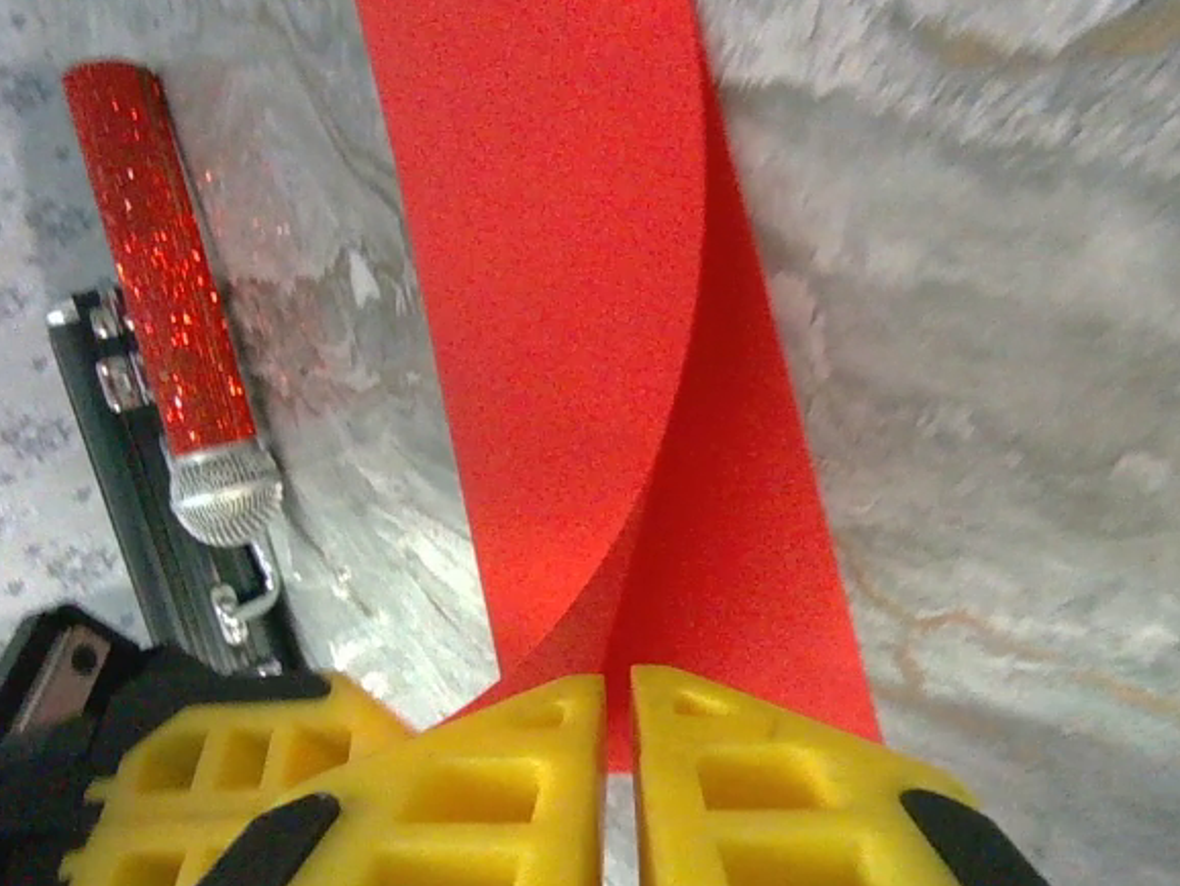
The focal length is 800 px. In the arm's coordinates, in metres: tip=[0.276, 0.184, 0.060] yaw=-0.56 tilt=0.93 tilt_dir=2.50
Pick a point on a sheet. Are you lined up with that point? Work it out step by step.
Sheet: pixel (548, 221)
Going straight down, the gripper lands at: (864, 570)
Offset right in the picture: about -0.073 m
Offset up in the picture: about 0.044 m
Picture right, in the arm's axes = (cos(yaw), sin(yaw)) = (cos(-0.56), sin(-0.56)) = (0.847, -0.531)
Picture up, in the arm's axes = (-sin(yaw), cos(yaw)) = (0.531, 0.847)
Move = offset right * picture right + offset up * picture up = -0.073 * (0.847, -0.531) + 0.044 * (0.531, 0.847) = (-0.038, 0.076) m
Goal = tip + move = (0.276, 0.184) + (-0.038, 0.076) = (0.238, 0.260) m
Length of the move = sqrt((-0.038)^2 + 0.076^2) = 0.085 m
Lined up (within 0.02 m)? 0.085 >= 0.02, so no
